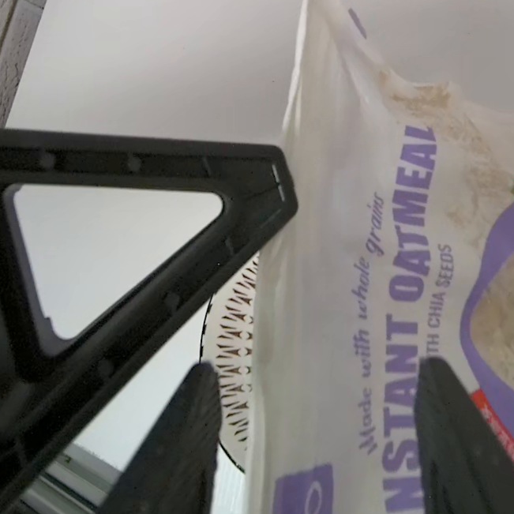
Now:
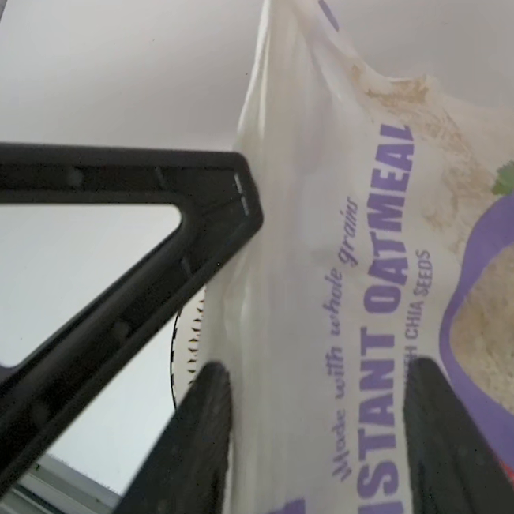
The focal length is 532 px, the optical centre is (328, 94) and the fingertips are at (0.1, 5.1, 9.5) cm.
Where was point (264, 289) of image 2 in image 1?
[297, 273]
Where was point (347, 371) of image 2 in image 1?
[373, 353]
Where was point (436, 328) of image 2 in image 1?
[457, 318]
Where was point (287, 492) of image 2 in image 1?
[316, 456]
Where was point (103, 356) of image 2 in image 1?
[156, 323]
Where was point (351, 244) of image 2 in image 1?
[378, 235]
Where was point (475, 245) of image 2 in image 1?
[495, 241]
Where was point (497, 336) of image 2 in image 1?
out of view
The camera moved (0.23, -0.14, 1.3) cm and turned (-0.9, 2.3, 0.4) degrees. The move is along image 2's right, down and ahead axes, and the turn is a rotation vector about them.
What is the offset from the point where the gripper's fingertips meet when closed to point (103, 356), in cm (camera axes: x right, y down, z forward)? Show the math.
Same point in image 1: (156, 323)
Lens distortion: small
Corrected for the turn = (156, 323) rotated by (0.9, -2.3, -0.4) degrees = (135, 318)
Parallax in y = 318 − 356 = -38 px
Pixels from centre = 318 − 94 = 224 px
Depth = (focal length × move down − pixels from centre × move ahead) ÷ parallax = (532 × (-0.14) − 224 × 1.3) ÷ (-38) = (-74.48 − 291.2) ÷ (-38) = -365.68 ÷ (-38) = 9.6 cm
Right of the camera ≈ -4.1 cm
Down from the camera ≈ 4.4 cm
Offset = (right, down, depth) − fingertips = (-4.1, 4.4, 9.6) − (0.1, 5.1, 9.5) = (-4.2, -0.7, 0.1) cm
Between the fingers? maybe
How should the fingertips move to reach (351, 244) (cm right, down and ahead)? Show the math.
Same point in image 1: (378, 235)
Lens distortion: small
Corrected for the turn = (378, 235) rotated by (0.9, -2.3, -0.4) degrees = (357, 225)
Parallax in y = 225 − 244 = -19 px
Pixels from centre = 225 − 94 = 131 px
Depth = (focal length × move down − pixels from centre × move ahead) ÷ parallax = (532 × (-0.14) − 131 × 1.3) ÷ (-19) = (-74.48 − 170.3) ÷ (-19) = -244.78 ÷ (-19) = 12.9 cm
Right of the camera ≈ 0.6 cm
Down from the camera ≈ 3.4 cm
Offset = (right, down, depth) − fingertips = (0.6, 3.4, 12.9) − (0.1, 5.1, 9.5) = (0.5, -1.7, 3.4) cm
Between the fingers? no
